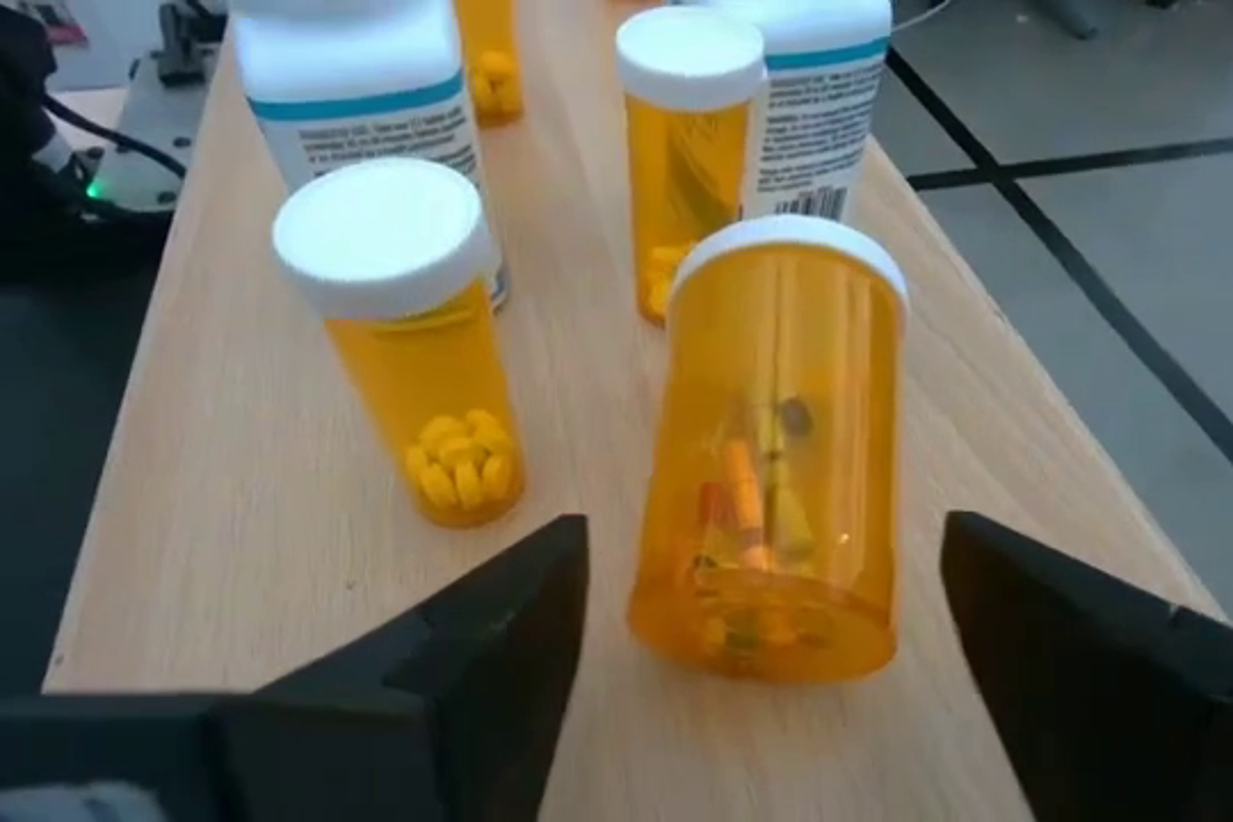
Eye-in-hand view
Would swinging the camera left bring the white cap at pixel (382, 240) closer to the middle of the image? yes
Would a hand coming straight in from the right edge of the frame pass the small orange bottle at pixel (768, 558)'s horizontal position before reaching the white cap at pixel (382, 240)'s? yes
